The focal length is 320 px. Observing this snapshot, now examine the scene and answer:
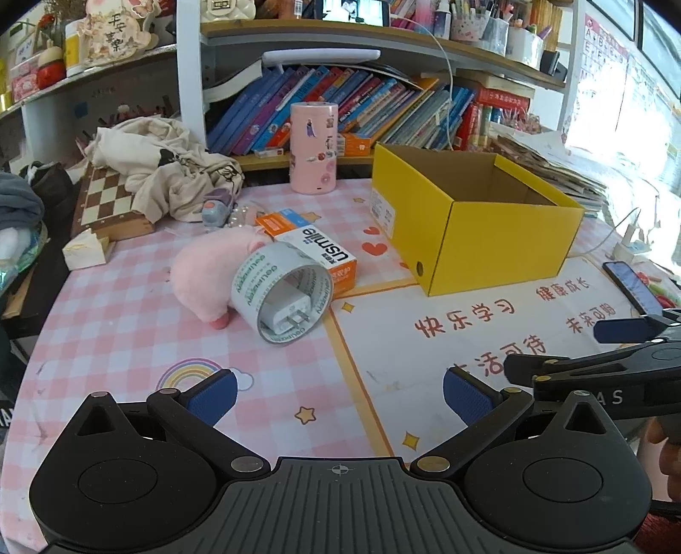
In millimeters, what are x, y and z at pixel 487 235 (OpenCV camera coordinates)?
(155, -63, 311)

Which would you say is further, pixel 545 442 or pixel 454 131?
pixel 454 131

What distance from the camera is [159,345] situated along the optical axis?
0.275 m

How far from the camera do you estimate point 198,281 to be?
0.890ft

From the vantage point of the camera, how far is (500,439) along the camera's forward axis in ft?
0.225

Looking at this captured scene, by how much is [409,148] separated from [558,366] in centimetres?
41.1

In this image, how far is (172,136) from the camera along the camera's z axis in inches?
17.63

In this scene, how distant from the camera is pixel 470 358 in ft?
0.943

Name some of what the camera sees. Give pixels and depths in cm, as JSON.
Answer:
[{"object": "white charger plug", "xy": [287, 313], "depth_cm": 28.4}, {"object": "pink cylinder", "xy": [314, 149], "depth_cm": 49.7}, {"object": "pink plush toy", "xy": [209, 273], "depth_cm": 27.3}, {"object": "open yellow cardboard box", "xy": [477, 239], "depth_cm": 31.2}, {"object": "chessboard", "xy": [107, 200], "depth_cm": 39.2}]

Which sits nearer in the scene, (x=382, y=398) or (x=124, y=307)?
(x=382, y=398)

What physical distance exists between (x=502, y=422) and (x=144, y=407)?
10.5 cm

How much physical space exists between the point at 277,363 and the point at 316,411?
0.193 ft

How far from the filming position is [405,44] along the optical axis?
551mm

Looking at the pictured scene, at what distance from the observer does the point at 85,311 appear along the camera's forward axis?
0.981ft

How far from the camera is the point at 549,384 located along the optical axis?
109 mm

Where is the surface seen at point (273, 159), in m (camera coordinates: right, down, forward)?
(-0.139, -0.272, 0.591)

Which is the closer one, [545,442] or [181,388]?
[545,442]

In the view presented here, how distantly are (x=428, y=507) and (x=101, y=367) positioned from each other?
32.6 cm
